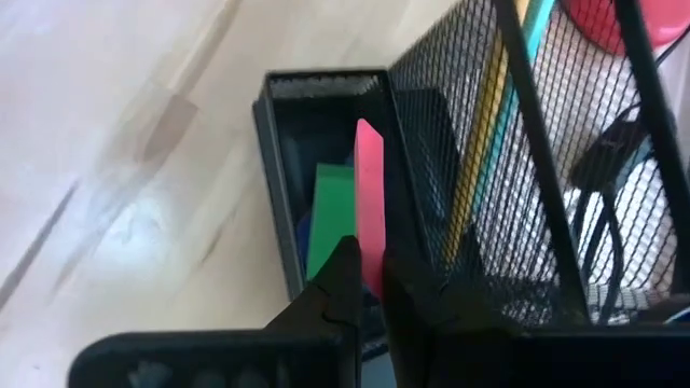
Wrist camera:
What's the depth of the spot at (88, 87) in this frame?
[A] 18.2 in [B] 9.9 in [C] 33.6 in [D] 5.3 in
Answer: [D]
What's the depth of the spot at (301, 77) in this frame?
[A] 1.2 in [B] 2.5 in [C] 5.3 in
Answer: [C]
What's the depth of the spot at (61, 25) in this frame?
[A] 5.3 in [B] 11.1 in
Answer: [A]
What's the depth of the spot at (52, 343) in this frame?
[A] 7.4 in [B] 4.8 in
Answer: [B]
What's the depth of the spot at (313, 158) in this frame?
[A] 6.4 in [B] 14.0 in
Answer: [A]
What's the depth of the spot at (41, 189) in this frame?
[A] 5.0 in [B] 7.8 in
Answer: [A]
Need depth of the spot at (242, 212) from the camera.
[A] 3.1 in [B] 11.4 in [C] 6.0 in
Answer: [C]
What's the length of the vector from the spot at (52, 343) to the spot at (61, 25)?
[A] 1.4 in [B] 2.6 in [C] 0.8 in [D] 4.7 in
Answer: [D]
